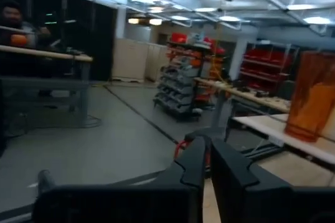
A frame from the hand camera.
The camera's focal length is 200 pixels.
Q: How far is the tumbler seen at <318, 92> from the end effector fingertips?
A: Approximately 13.6 in.
